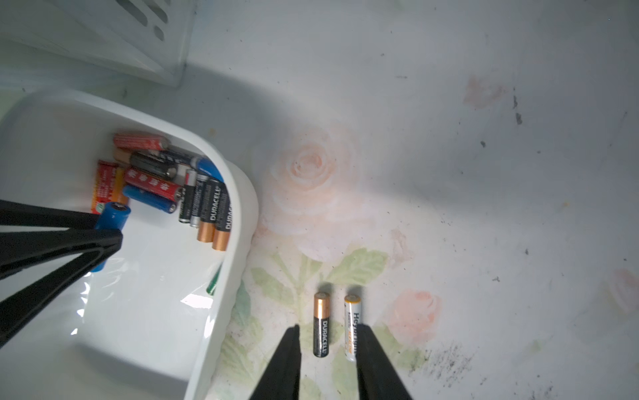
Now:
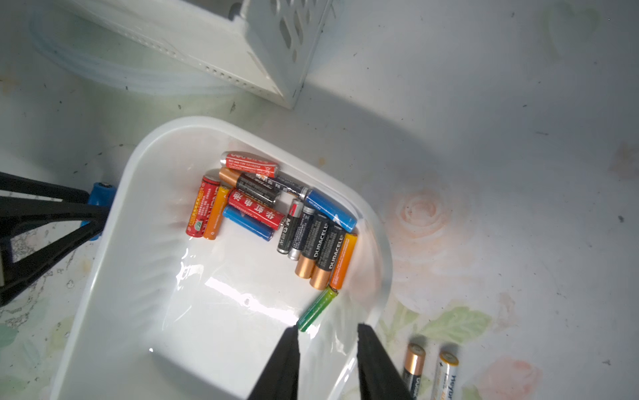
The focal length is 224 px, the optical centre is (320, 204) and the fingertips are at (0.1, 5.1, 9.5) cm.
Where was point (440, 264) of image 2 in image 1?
[333, 212]
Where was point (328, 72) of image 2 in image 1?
[206, 49]
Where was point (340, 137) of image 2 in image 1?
[225, 107]
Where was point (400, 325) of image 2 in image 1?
[307, 276]
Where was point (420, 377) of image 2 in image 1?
[328, 321]
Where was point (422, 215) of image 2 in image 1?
[310, 168]
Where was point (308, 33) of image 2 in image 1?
[173, 14]
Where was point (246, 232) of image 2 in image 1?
[149, 208]
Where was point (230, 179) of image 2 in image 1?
[125, 159]
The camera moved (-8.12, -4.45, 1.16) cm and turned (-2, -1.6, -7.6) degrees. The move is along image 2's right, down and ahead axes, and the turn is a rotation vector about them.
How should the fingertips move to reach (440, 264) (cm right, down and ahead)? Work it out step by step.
In image 1: (333, 212)
Lens distortion: small
With the camera's turn undone = (333, 212) rotated by (2, 1.6, 7.6) degrees = (339, 206)
Shift in x = 339 - 440 = -101 px
Pixels from centre = 339 - 320 = 19 px
Depth = (focal length * move right - pixels from centre * move ahead) / shift = (224 * (-8.12) - 19 * 1.16) / (-101) = (-1818.88 - 22.04) / (-101) = -1840.92 / (-101) = 18.2 cm
Right of the camera: about 9.7 cm
Down from the camera: about 4.5 cm
Offset = (right, down, depth) - fingertips = (9.7, 4.5, 18.2) - (0.1, 5.1, 9.5) = (9.6, -0.6, 8.7) cm
Is that point where the fingertips would close? no
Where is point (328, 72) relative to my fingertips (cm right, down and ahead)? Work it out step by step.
In image 1: (206, 49)
Lens distortion: small
With the camera's turn undone = (206, 49) rotated by (2, 1.6, 7.6) degrees = (233, 26)
Shift in x = 233 - 328 = -95 px
Pixels from centre = 233 - 320 = -87 px
Depth = (focal length * move right - pixels from centre * move ahead) / shift = (224 * (-8.12) - (-87) * 1.16) / (-95) = (-1818.88 - (-100.92)) / (-95) = -1717.96 / (-95) = 18.1 cm
Right of the camera: about 0.6 cm
Down from the camera: about -10.0 cm
Offset = (right, down, depth) - fingertips = (0.6, -10.0, 18.1) - (0.1, 5.1, 9.5) = (0.5, -15.1, 8.6) cm
Is that point where the fingertips would close? no
